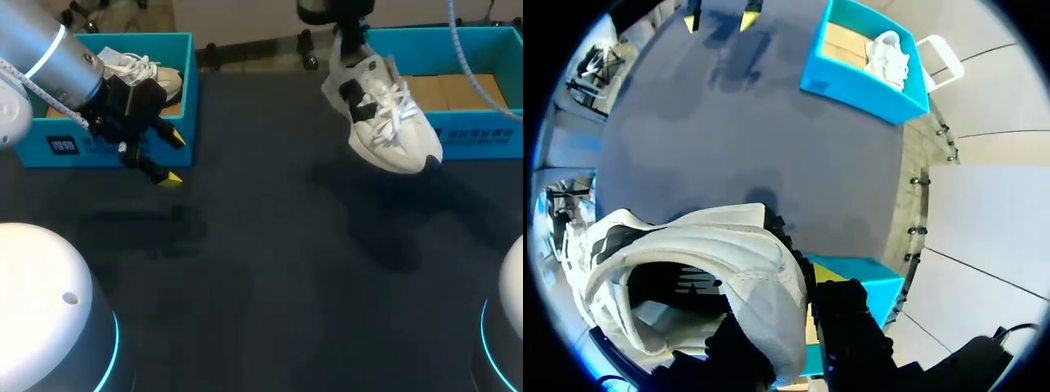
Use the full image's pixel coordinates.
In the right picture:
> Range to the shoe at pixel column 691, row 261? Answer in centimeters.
7.6 centimeters.
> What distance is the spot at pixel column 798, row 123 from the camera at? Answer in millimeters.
374 millimeters.
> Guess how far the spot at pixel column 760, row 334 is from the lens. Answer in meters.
0.055 meters.
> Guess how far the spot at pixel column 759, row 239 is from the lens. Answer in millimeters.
92 millimeters.
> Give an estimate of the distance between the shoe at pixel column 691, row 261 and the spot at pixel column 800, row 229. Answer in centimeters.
33.1 centimeters.
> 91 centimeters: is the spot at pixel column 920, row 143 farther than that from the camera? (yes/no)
Yes.
